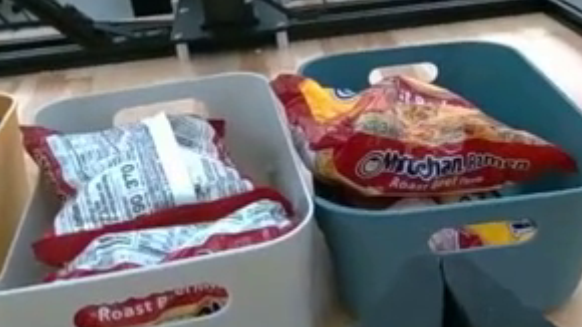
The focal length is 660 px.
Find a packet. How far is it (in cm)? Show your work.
Location: (398, 139)
Edge pixels: (293, 134), (539, 139)
Size in pixels = sqrt((539 - 293)^2 + (139 - 134)^2) = 246 px
Physical size ≈ 12.5 cm
Distance from the camera = focal length * physical size / size in pixels = 660 * 12.5 / 246 = 33.5 cm
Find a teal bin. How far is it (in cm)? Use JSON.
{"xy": [488, 75], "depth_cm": 45.6}
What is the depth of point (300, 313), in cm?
30.0
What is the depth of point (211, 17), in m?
0.753
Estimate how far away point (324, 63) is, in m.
0.444
